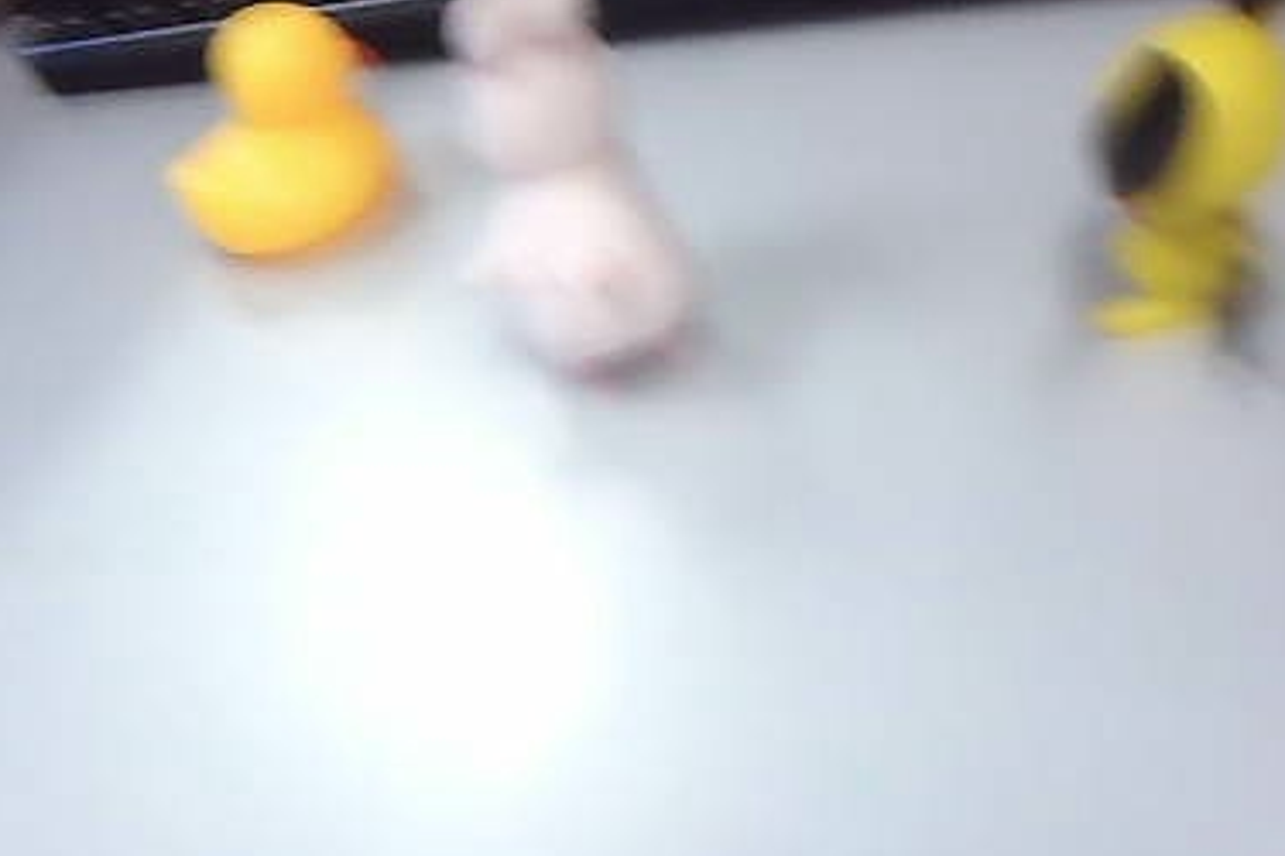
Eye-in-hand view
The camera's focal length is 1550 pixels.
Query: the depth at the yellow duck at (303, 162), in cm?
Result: 33.7 cm
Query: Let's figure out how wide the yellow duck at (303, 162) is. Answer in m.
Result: 0.043 m
